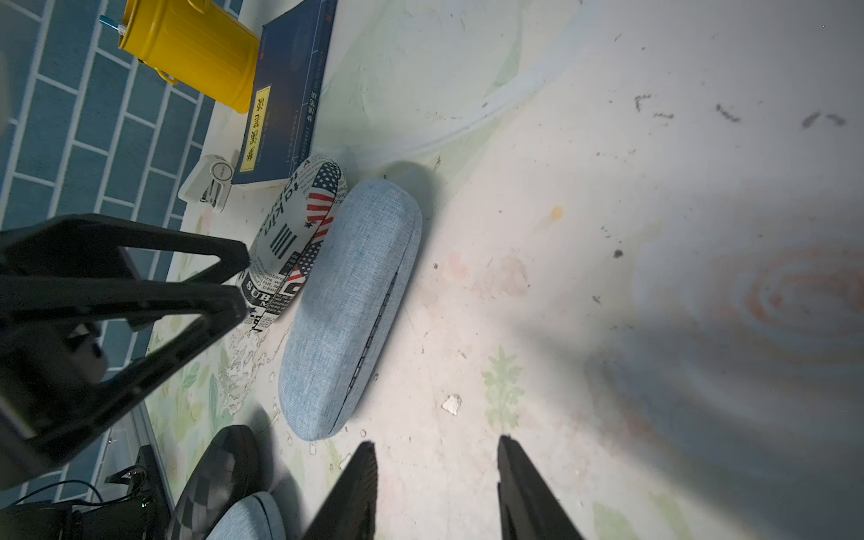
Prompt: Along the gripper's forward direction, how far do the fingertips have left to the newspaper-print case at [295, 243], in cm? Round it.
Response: About 14 cm, forward only.

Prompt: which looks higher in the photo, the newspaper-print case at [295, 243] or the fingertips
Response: In the photo, the newspaper-print case at [295, 243] appears higher than the fingertips.

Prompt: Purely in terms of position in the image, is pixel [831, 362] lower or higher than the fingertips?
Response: In the image, pixel [831, 362] appears higher than the fingertips.

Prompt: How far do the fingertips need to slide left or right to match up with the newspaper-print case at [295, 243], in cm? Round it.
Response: Roughly 10 cm left for the newspaper-print case at [295, 243].

